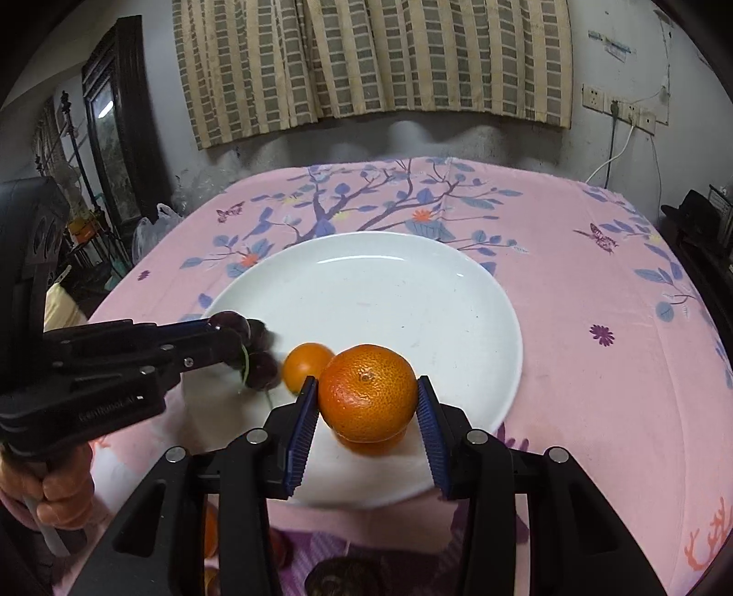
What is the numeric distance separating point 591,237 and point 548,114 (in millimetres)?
566

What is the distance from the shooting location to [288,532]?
125 mm

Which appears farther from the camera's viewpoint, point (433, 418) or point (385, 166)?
point (385, 166)

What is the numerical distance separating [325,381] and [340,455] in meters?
0.07

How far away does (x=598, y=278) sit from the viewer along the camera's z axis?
0.770ft

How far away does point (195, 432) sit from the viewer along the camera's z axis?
0.18m

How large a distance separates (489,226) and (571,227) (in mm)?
136

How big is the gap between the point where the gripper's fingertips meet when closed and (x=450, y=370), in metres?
0.08

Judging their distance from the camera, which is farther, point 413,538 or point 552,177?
point 552,177

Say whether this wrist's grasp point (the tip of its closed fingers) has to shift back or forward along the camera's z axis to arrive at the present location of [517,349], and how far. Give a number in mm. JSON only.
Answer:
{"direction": "forward", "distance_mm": 32}

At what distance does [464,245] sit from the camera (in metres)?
0.30

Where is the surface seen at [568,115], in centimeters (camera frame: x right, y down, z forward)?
(56.6, -55.7, 49.4)

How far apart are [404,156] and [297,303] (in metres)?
0.85

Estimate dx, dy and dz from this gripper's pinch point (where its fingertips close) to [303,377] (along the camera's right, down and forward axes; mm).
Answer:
(-40, 3, 36)

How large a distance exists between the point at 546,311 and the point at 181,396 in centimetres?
33.6

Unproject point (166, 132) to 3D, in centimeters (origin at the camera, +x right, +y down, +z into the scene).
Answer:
(-105.8, -94.2, 95.7)

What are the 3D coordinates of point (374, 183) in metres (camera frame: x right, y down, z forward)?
(0.011, -0.217, 0.439)

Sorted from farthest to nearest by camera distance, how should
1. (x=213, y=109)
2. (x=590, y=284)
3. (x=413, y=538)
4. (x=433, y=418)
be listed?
1. (x=213, y=109)
2. (x=590, y=284)
3. (x=413, y=538)
4. (x=433, y=418)

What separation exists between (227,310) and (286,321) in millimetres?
59

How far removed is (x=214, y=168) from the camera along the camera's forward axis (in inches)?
40.86

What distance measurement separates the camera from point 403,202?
373mm

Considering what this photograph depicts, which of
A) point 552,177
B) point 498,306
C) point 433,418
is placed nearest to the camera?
point 433,418

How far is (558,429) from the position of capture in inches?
5.73

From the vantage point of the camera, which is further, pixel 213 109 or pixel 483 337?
pixel 213 109

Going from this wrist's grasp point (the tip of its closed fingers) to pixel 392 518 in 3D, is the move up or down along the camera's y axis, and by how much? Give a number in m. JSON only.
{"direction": "down", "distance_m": 0.080}

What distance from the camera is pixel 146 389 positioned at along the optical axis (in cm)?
7.6

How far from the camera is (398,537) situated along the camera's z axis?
4.70 inches
